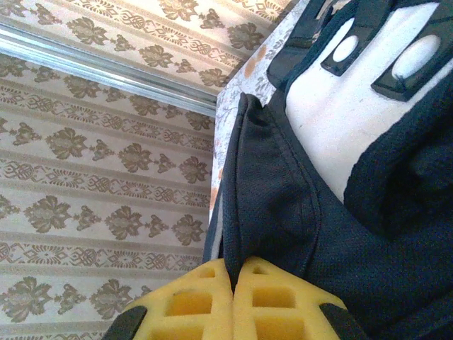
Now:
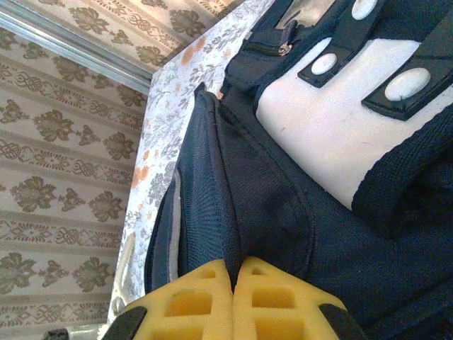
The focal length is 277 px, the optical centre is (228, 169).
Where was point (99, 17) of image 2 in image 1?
[164, 51]
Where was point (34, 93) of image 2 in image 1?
[117, 130]
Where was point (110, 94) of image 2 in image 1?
[180, 121]
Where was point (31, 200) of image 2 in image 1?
[122, 229]
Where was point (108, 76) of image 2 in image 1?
[177, 105]
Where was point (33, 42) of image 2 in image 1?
[113, 86]
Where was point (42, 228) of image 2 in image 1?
[134, 254]
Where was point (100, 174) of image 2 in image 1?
[179, 199]
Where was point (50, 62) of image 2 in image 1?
[127, 101]
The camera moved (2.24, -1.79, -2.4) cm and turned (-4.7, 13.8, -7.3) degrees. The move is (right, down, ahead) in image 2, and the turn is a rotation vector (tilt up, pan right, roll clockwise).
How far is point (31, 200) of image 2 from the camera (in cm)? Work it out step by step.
Match in image 1: (122, 229)
Lens distortion: small
Corrected for the turn = (122, 229) rotated by (4.7, -13.8, 7.3) degrees = (32, 192)
Shift in y = 192 - 200 = -8 px, too small to triangulate
Depth by eye ≈ 51.4 cm
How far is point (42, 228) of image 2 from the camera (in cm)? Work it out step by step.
Match in image 1: (134, 254)
Lens distortion: small
Corrected for the turn = (134, 254) rotated by (4.7, -13.8, 7.3) degrees = (44, 220)
Shift in y = 220 - 228 = -8 px, too small to triangulate
Depth by eye ≈ 52.0 cm
